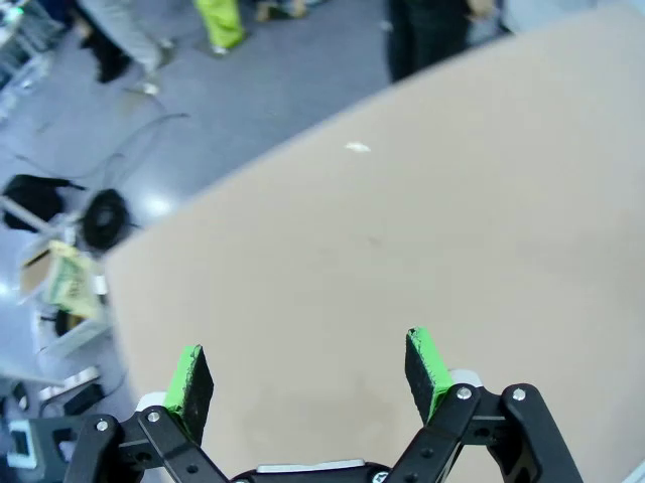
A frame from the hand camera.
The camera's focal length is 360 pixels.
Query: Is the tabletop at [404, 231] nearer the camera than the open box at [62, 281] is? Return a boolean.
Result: True
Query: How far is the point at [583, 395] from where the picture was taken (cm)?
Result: 31.1 centimeters
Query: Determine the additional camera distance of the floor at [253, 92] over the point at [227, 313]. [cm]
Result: 147.5 centimeters
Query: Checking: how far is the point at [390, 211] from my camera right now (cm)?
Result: 44.2 centimeters
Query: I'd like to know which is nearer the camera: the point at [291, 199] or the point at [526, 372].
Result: The point at [526, 372]
